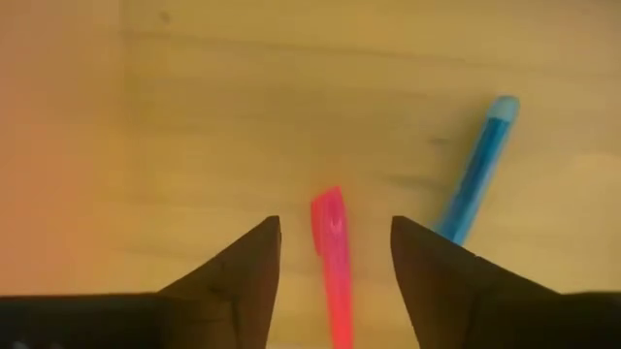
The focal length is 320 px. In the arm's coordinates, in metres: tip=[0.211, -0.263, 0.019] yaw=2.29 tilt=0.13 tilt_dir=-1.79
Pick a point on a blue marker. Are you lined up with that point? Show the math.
Blue marker: at (475, 176)
Where the gripper would land: (336, 202)
Error right in the picture ≈ 0.056 m
Error up in the picture ≈ 0.014 m
Picture right, in the arm's axes = (cos(yaw), sin(yaw)) = (cos(2.29), sin(2.29)) = (-0.659, 0.752)
Picture up, in the arm's axes = (-sin(yaw), cos(yaw)) = (-0.752, -0.659)
Move = error right · picture right + error up · picture up = 0.056 · (-0.659, 0.752) + 0.014 · (-0.752, -0.659) = (-0.047, 0.033) m
Goal = tip + move = (0.211, -0.263) + (-0.047, 0.033) = (0.164, -0.230) m
Length of the move = √((-0.047)² + 0.033²) = 0.057 m
Lined up (within 0.02 m)? 0.057 ≥ 0.02, so no
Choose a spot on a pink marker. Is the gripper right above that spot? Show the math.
Pink marker: at (333, 262)
Where the gripper would land: (336, 202)
Error right in the picture ≈ 0.000 m
Error up in the picture ≈ -0.029 m
Picture right, in the arm's axes = (cos(yaw), sin(yaw)) = (cos(2.29), sin(2.29)) = (-0.659, 0.752)
Picture up, in the arm's axes = (-sin(yaw), cos(yaw)) = (-0.752, -0.659)
Move = error right · picture right + error up · picture up = 0.000 · (-0.659, 0.752) + (-0.029) · (-0.752, -0.659) = (0.022, 0.019) m
Goal = tip + move = (0.211, -0.263) + (0.022, 0.019) = (0.233, -0.244) m
Length of the move = √(0.022² + 0.019²) = 0.029 m
Lined up (within 0.02 m)? 0.029 ≥ 0.02, so no
